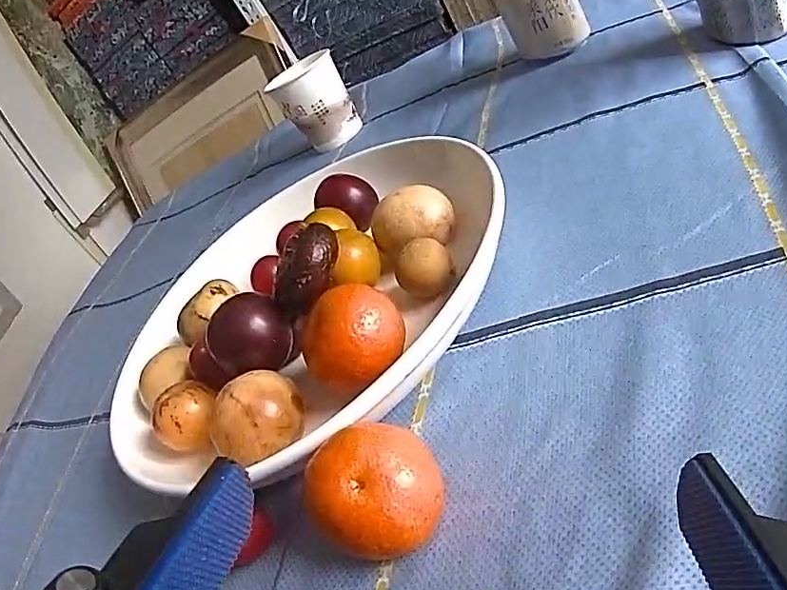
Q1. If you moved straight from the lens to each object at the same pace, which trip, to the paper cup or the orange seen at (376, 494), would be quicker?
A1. The orange

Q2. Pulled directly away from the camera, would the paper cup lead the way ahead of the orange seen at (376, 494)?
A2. Yes

